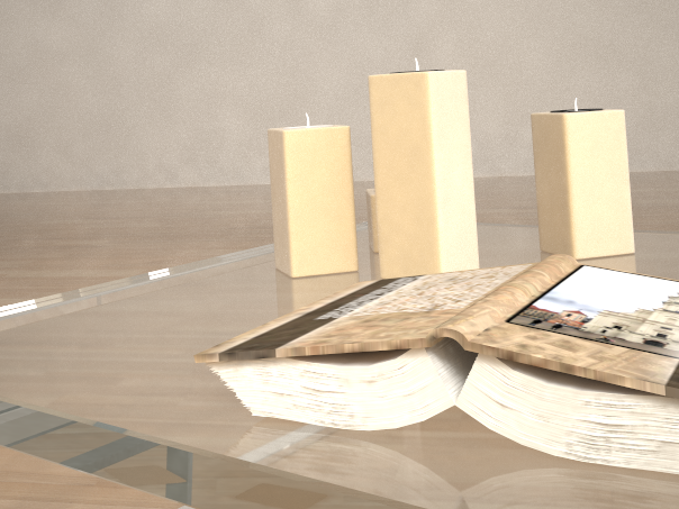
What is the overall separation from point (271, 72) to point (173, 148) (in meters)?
0.62

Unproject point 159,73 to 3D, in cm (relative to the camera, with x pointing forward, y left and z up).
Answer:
(469, 88, 87)

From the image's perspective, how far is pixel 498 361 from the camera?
474mm

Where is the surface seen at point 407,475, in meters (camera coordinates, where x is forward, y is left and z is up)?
(0.46, -0.03, -0.09)

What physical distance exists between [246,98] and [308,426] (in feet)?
13.8

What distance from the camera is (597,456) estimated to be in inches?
18.1

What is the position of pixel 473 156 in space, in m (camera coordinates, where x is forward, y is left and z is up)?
(4.44, -0.60, 0.44)

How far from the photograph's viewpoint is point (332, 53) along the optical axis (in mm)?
4496

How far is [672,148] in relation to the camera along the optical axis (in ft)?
14.0

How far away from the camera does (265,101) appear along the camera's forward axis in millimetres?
4604

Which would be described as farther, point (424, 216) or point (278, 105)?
point (278, 105)

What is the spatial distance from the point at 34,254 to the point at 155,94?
2003 millimetres

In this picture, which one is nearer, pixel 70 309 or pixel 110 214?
pixel 70 309

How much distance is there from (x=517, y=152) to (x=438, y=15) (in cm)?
70

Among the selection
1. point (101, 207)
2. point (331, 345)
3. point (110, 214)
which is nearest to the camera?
point (331, 345)

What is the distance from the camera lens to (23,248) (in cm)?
299

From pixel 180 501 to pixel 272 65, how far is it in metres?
4.18

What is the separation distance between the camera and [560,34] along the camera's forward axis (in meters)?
4.27

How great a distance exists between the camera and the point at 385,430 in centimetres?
52

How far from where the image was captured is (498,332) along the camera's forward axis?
0.49 metres

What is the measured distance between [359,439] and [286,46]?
4172mm

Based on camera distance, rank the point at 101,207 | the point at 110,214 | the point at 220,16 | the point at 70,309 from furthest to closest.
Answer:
the point at 220,16 → the point at 101,207 → the point at 110,214 → the point at 70,309

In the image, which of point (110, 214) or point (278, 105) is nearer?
point (110, 214)
